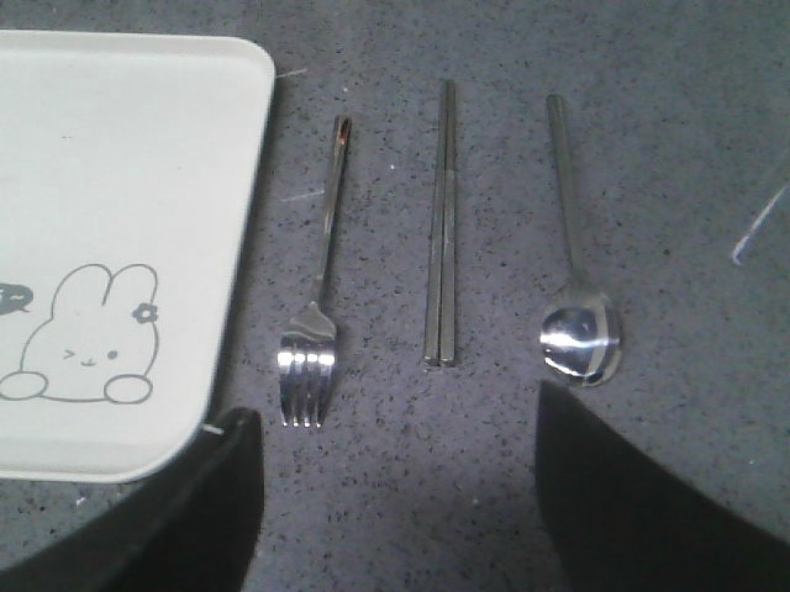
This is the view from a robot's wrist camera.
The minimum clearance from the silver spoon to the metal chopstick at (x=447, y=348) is 3.9 cm.
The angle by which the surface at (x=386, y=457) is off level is 0°.
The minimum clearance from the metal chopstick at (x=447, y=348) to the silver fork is 4.8 cm.
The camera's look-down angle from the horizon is 60°.
